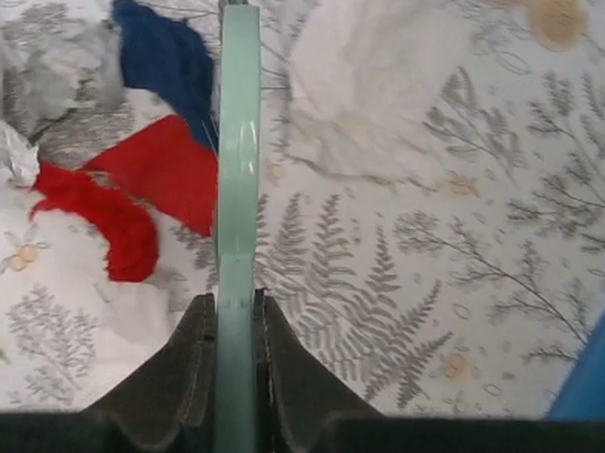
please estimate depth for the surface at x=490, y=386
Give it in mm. Approximately 332 mm.
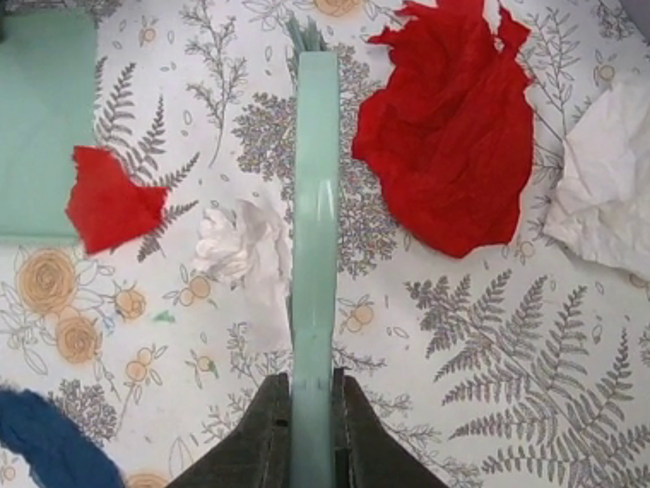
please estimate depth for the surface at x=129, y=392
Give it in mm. Approximately 379 mm.
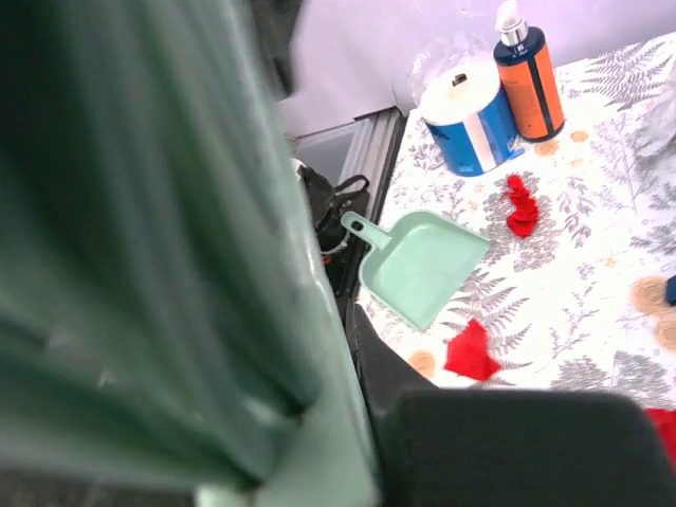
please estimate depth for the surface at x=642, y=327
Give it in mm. Approximately 374 mm.
